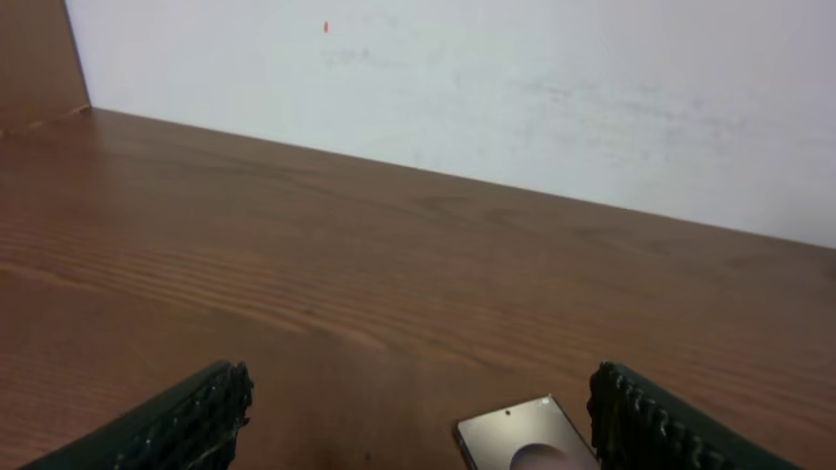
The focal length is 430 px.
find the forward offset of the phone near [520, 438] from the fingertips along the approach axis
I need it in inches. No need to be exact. 4
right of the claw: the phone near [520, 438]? yes
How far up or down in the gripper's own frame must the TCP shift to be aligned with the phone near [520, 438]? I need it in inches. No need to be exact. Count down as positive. 6
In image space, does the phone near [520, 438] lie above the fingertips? no
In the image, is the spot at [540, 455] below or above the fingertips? below
